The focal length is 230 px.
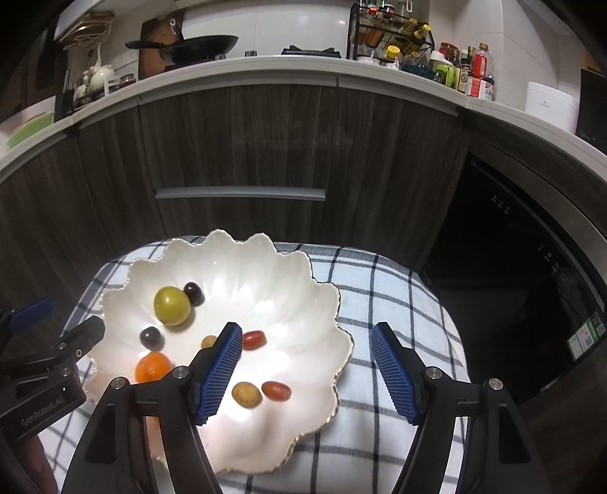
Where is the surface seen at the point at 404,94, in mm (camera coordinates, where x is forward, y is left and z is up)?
(454, -253, 434)

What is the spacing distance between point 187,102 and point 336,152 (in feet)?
1.47

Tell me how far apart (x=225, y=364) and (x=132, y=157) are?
817mm

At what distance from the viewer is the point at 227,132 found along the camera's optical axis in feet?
1.78

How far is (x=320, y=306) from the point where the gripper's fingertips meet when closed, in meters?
0.11

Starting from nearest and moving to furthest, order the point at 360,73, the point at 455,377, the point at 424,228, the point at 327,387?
the point at 327,387
the point at 455,377
the point at 360,73
the point at 424,228

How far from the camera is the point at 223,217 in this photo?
731 mm

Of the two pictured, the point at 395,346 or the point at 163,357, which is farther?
the point at 163,357

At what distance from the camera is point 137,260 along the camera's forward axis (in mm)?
243

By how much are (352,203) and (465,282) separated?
0.41 meters

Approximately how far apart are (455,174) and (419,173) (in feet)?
0.40

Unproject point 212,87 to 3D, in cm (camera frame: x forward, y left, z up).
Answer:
(44.9, 24.9, 45.8)

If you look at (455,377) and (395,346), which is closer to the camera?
(395,346)

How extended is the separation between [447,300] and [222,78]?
913mm

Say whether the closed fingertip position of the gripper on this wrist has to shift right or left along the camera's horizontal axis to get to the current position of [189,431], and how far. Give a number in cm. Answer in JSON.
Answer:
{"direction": "left", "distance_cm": 3.4}

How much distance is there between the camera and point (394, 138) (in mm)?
545

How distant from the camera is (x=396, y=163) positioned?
594mm

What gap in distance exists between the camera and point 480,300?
47.8 cm

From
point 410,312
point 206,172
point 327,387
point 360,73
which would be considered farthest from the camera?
point 206,172

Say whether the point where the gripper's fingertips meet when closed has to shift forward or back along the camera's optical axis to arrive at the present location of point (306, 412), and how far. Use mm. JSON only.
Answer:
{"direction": "forward", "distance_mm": 41}

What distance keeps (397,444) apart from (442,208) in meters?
0.70

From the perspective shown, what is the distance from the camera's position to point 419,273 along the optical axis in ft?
2.76

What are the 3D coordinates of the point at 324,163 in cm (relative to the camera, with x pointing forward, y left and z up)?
(61.0, -4.7, 27.4)

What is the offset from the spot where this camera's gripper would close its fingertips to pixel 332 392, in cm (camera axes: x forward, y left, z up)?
(3.6, -1.9, -6.7)

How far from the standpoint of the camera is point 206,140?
554mm

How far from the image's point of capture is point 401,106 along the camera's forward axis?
478 mm

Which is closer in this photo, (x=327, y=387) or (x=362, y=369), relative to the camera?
(x=327, y=387)
